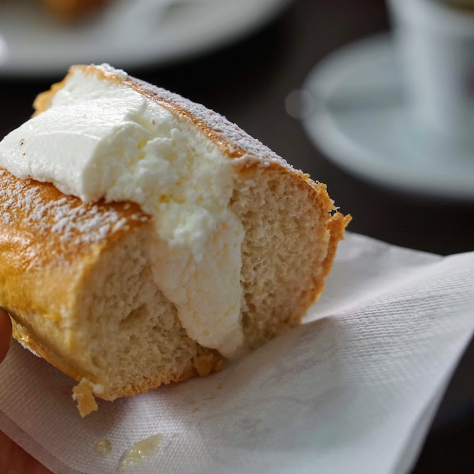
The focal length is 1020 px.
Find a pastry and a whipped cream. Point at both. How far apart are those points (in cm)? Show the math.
Pastry: pixel (129, 235), depth: about 20.0 cm
Whipped cream: pixel (148, 178), depth: about 20.6 cm
Gap in the image plane: about 1.2 cm
Depth gap = 20.6 - 20.0 = 0.6 cm
Straight-line distance = sqrt(gap in the image plane^2 + depth gap^2) = sqrt(1.2^2 + 0.6^2) = 1.3 cm
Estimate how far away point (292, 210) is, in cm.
22.1
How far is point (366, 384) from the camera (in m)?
0.20
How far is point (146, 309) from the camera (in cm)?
21.2
